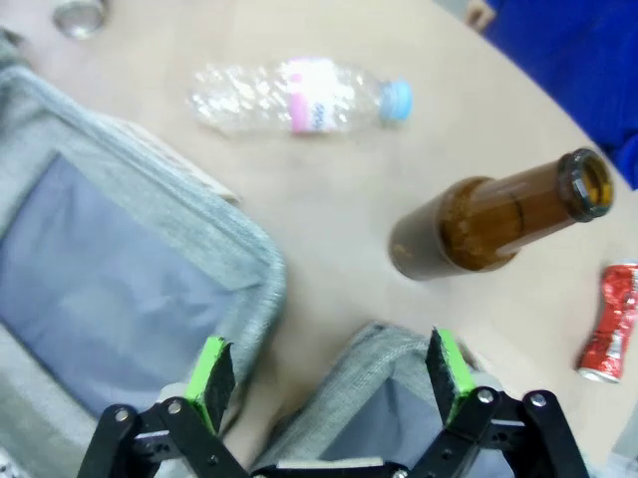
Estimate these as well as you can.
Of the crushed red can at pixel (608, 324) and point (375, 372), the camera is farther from the crushed red can at pixel (608, 324).
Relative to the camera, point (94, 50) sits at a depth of 284mm.
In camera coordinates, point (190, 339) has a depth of 259mm.
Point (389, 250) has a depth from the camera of 290mm.
